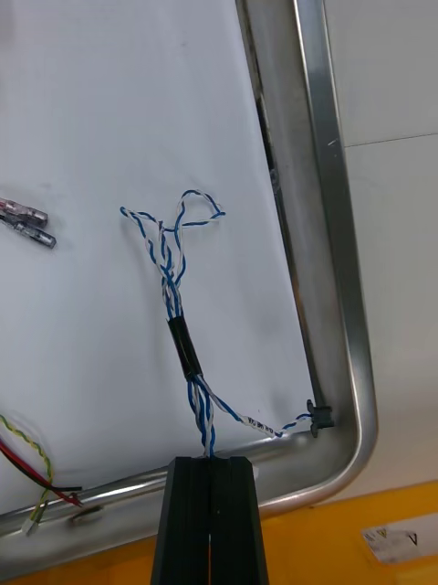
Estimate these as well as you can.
[request] Range to the spot at <414, 38>?
[reply] 16.0cm
[request] Which sits further from the lens, the spot at <132, 206> or the spot at <135, 394>?
[reply] the spot at <135, 394>
[request] Depth to the spot at <149, 466>, please.
[reply] 20.0cm
[request] Can you tell how far the spot at <258, 260> is from the camera?
[reply] 17.7cm
[request] Are the camera and the spot at <388, 229> separated by more than 7cm?
[reply] yes
[request] Give me the range from the camera to the spot at <188, 152>.
[reply] 15.9cm
